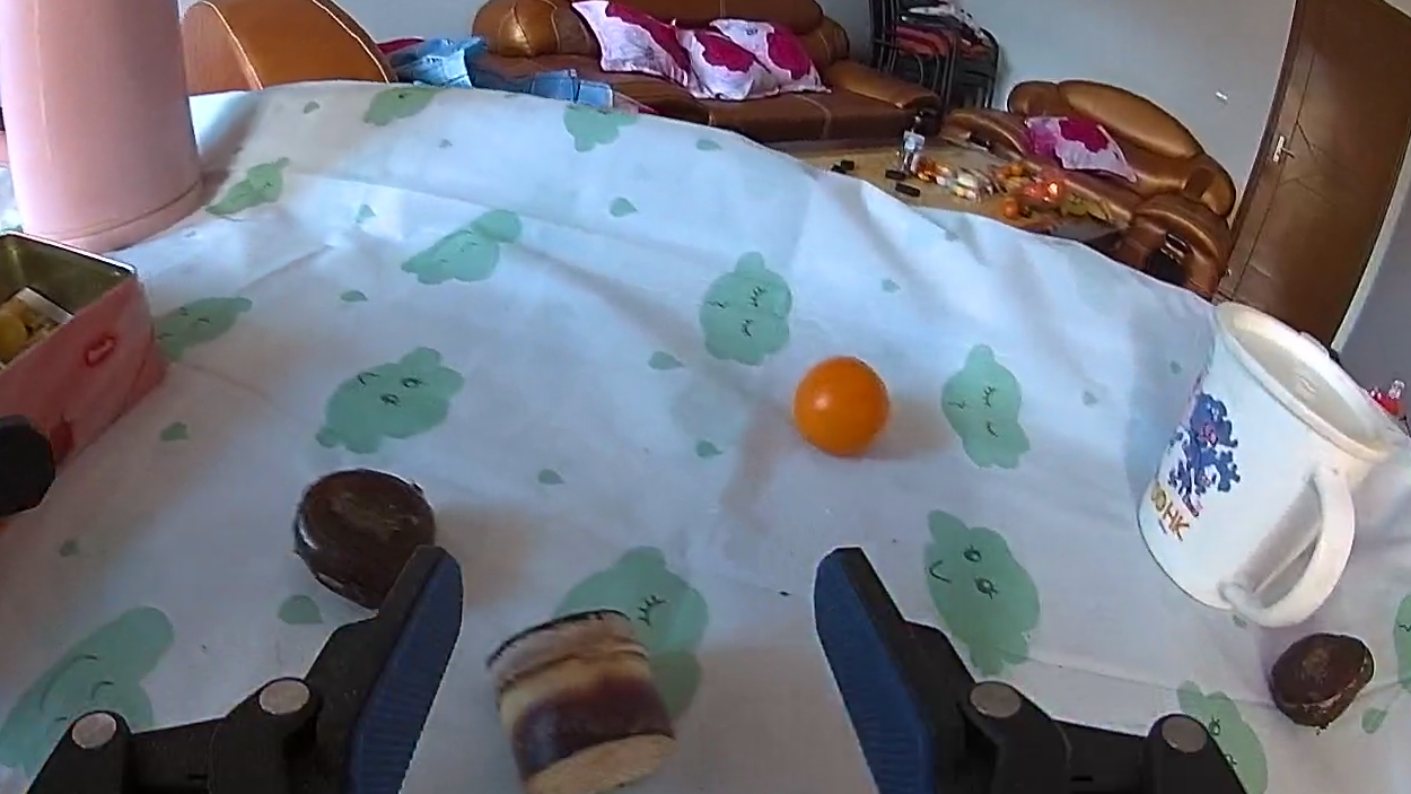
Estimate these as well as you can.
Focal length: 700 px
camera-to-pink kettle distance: 27.1 cm
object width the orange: 3.6 cm
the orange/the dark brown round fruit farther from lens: The orange
